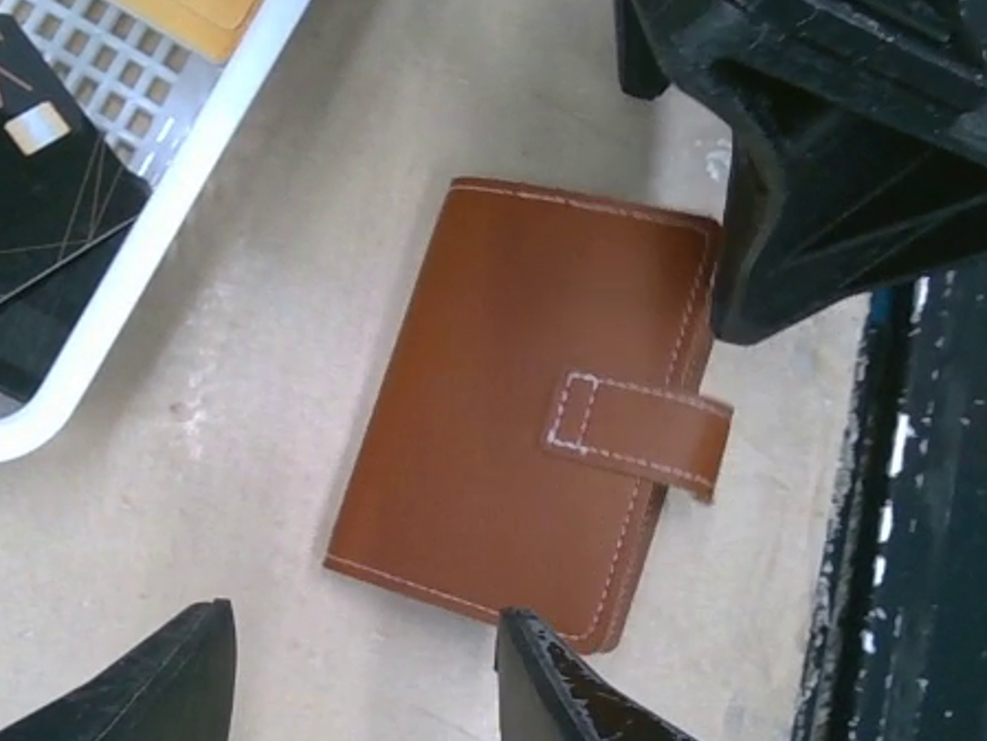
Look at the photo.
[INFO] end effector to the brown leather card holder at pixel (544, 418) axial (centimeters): 7.5
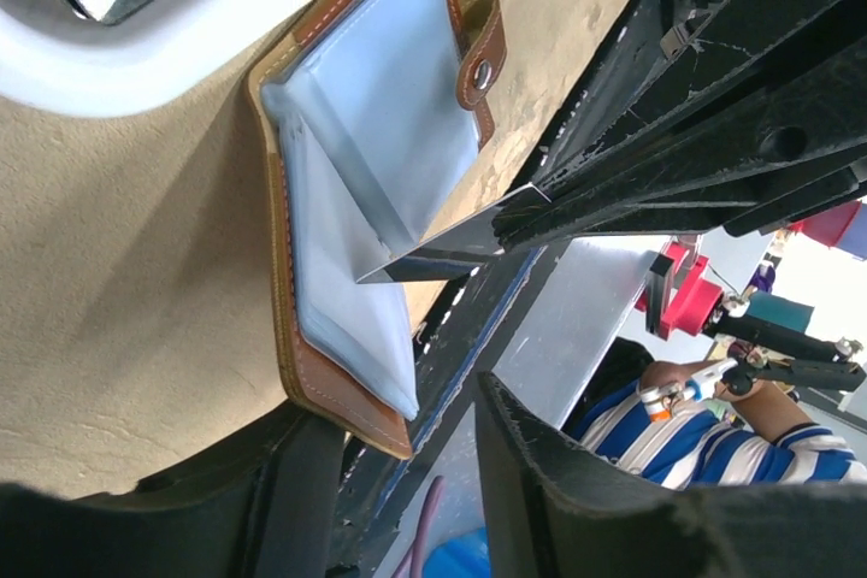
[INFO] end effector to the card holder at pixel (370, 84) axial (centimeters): 6.7
